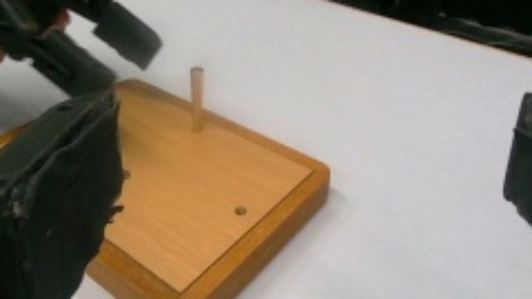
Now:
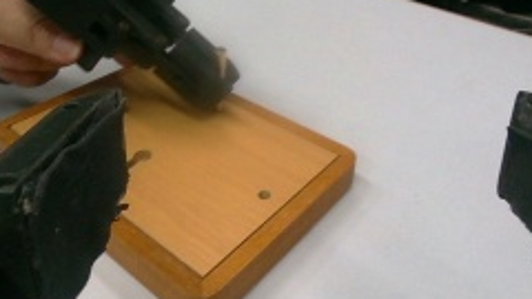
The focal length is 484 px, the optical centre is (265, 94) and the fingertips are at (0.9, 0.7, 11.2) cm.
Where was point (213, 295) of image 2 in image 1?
out of view
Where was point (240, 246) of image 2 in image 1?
[217, 262]
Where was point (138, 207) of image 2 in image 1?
[115, 225]
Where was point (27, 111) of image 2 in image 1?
[9, 133]
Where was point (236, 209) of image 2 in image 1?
[213, 225]
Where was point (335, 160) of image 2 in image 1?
[310, 175]
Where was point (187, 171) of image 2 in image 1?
[163, 189]
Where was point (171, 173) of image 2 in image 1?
[147, 191]
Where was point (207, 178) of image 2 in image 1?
[183, 195]
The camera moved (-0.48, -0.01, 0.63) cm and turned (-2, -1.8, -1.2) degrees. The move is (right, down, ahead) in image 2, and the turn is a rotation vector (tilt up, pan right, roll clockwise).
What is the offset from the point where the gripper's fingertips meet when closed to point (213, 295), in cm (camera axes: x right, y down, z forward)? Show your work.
Match in image 1: out of view, so can't triangulate
Depth by eye ≈ 18.3 cm
Right of the camera = (x − centre x) × depth ÷ focal length = (213 − 265) × 18.3 ÷ 484 = -2.0 cm
Down from the camera = (y − centre y) × depth ÷ focal length = (295 − 94) × 18.3 ÷ 484 = 7.6 cm
Offset = (right, down, depth) − fingertips = (-2.0, 7.6, 18.3) − (0.9, 0.7, 11.2) = (-2.9, 6.9, 7.1) cm
Between the fingers? no
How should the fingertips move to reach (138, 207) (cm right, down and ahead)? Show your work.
Match in image 1: (115, 225)
Lens distortion: small
With the camera's turn undone = (115, 225) rotated by (2, 1.8, 1.2) degrees = (130, 203)
Parallax in x = 130 − 138 = -8 px, too small to triangulate
Depth by eye ≈ 22.0 cm
Right of the camera = (x − centre x) × depth ÷ focal length = (138 − 265) × 22.0 ÷ 484 = -5.8 cm
Down from the camera = (y − centre y) × depth ÷ focal length = (207 − 94) × 22.0 ÷ 484 = 5.1 cm
Offset = (right, down, depth) − fingertips = (-5.8, 5.1, 22.0) − (0.9, 0.7, 11.2) = (-6.7, 4.4, 10.8) cm
Between the fingers? no
